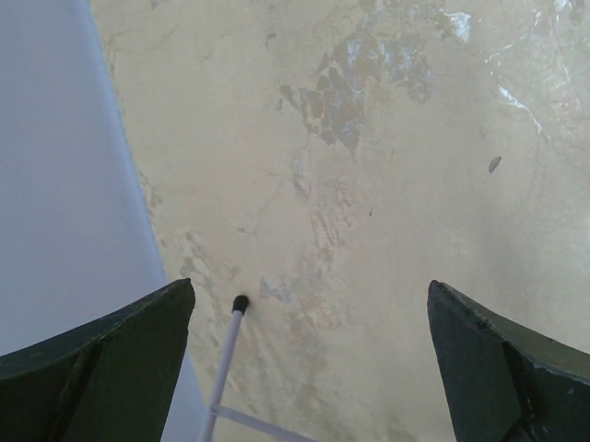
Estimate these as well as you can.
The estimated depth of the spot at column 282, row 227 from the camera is forty-eight centimetres.
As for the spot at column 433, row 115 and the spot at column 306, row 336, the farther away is the spot at column 306, row 336.
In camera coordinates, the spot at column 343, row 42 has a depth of thirty-seven centimetres.
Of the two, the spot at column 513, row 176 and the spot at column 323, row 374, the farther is the spot at column 323, row 374.
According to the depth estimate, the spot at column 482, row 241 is thirty-two centimetres from the camera.
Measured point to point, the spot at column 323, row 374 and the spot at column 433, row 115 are thirty-three centimetres apart.
